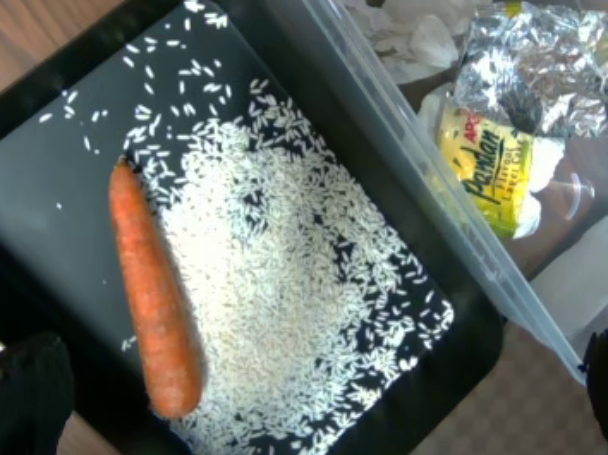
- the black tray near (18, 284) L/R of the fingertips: Left.
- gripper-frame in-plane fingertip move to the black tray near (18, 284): 152 mm left, then 103 mm down.
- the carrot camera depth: 272 mm.
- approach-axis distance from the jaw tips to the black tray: 149 mm.
